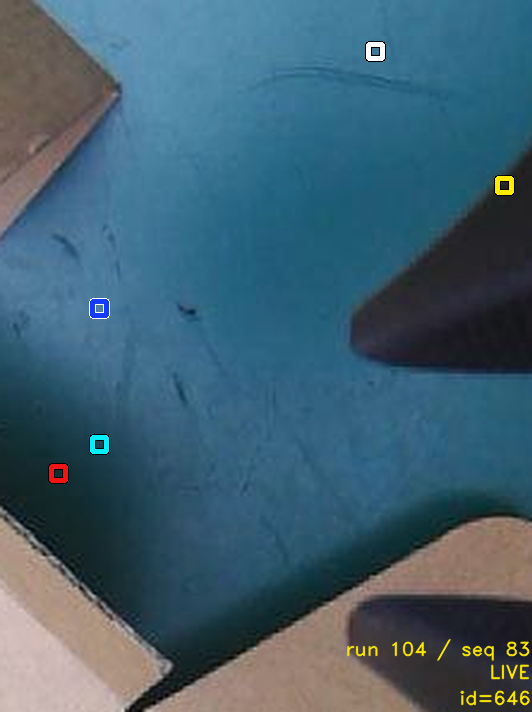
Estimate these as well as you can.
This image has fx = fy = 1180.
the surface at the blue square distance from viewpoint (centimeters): 28.2
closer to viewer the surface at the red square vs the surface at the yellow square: surface at the yellow square
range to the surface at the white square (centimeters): 28.1
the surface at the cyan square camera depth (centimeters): 28.6
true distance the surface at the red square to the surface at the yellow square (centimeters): 20.7
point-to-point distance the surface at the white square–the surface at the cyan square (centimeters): 10.9
